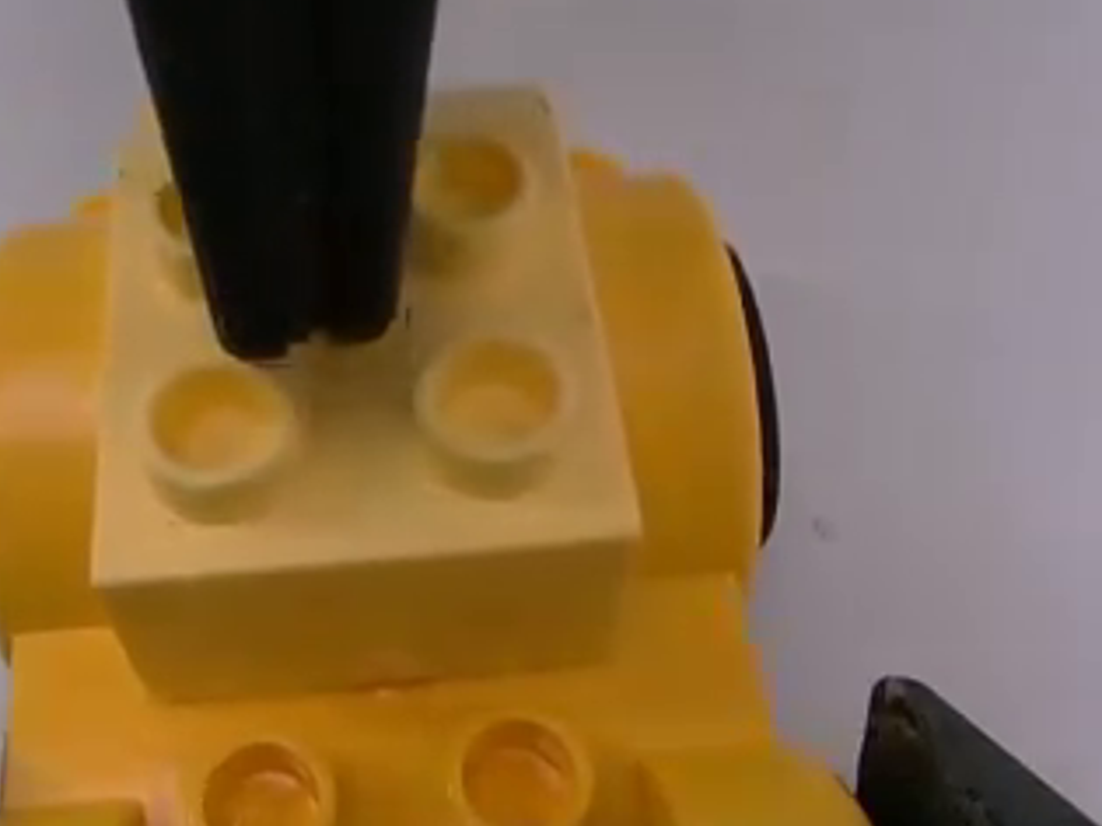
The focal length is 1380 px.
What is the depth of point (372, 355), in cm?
8.0
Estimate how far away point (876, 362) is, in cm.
12.9
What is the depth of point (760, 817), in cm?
7.6
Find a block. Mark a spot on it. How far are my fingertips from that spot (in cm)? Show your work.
Where the fingertips would meet: pixel (420, 771), depth ≈ 9.5 cm
Block: pixel (411, 505), depth ≈ 7.6 cm
Forward = object depth - fingertip depth = 7.6 - 9.5 = -1.9 cm
Right of the fingertips ≈ -0.1 cm
Down from the fingertips ≈ -2.2 cm
Total distance = √(forward² + right² + down²) = √((-1.9)² + (-0.1)² + (-2.2)²) = 2.9 cm
